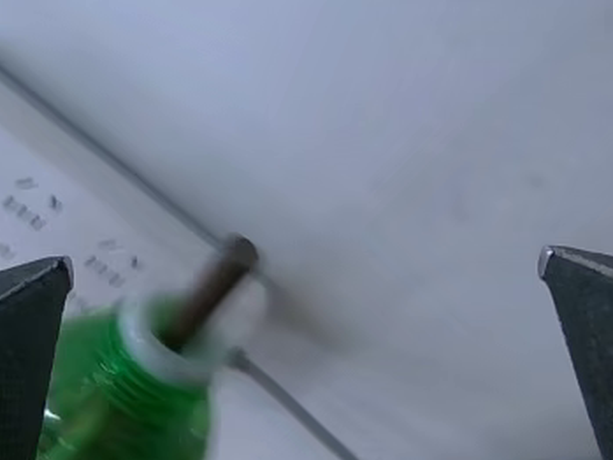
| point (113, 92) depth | 27.1 cm |
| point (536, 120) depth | 24.0 cm |
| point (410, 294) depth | 31.8 cm |
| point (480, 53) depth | 22.7 cm |
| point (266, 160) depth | 28.1 cm |
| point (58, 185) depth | 28.2 cm |
